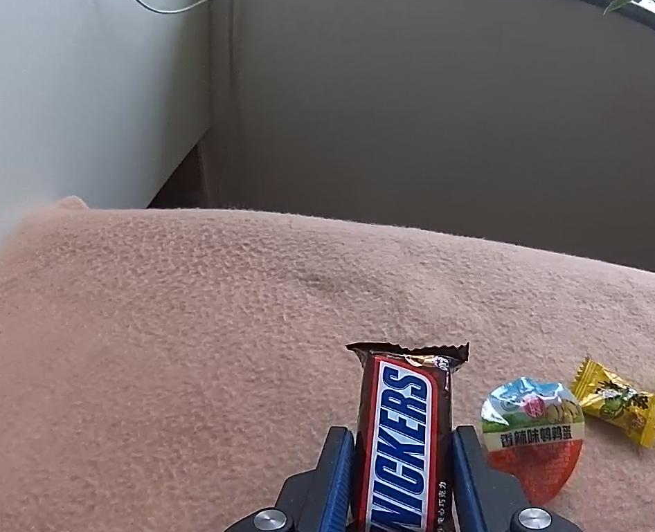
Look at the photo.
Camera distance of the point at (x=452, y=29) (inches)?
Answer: Approximately 20.0 inches.
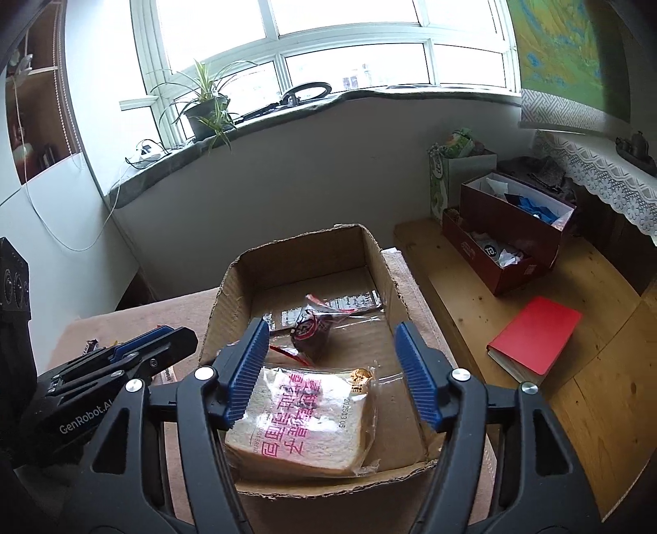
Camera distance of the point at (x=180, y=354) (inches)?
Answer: Approximately 5.1 inches.
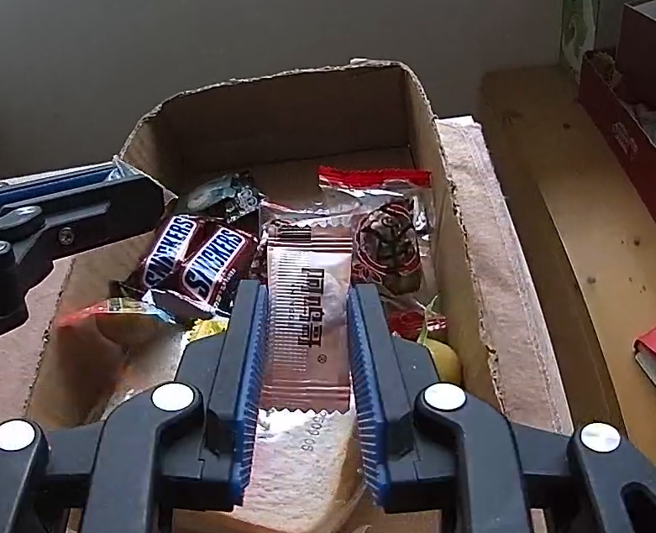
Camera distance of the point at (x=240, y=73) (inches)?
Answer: Approximately 30.4 inches.
